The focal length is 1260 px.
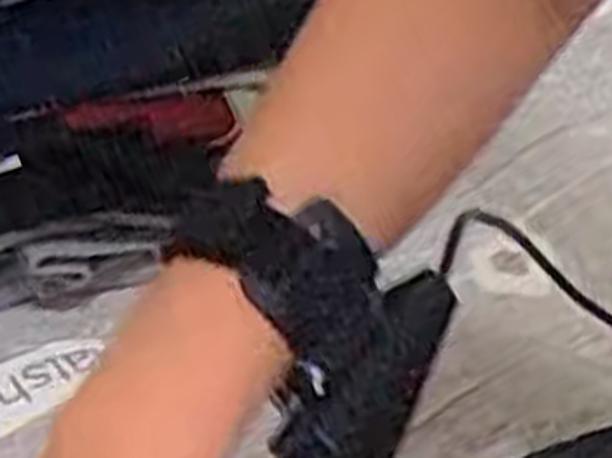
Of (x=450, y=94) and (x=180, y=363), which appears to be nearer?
(x=180, y=363)

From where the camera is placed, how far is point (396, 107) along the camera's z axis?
0.368 m

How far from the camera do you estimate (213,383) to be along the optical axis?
0.339 meters

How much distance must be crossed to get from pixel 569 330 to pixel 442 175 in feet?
0.843

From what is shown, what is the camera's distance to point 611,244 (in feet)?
2.127

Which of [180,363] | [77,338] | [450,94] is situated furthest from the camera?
[77,338]

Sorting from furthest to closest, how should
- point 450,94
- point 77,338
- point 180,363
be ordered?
point 77,338, point 450,94, point 180,363

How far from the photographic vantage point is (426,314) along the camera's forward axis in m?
0.387

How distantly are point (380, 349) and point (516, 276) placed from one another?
0.276m

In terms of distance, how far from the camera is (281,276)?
0.345m

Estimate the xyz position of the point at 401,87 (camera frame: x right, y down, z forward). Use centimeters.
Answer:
(2.7, -4.1, 36.7)

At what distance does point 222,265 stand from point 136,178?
0.262 metres

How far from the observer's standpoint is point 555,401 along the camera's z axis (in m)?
0.581

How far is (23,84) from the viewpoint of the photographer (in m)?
0.645

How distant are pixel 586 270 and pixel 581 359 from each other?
0.190ft

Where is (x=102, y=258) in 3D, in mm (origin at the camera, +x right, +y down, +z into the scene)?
(-99, 15, 611)

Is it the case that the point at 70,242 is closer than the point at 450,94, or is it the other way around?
the point at 450,94

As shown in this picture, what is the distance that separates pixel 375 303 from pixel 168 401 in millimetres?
71

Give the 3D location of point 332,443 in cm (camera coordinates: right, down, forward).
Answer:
(0.7, 6.3, 37.8)

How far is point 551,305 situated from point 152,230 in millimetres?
197

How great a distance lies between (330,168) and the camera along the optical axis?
14.42 inches

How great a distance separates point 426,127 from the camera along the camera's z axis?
37.6cm

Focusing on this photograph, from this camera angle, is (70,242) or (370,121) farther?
(70,242)
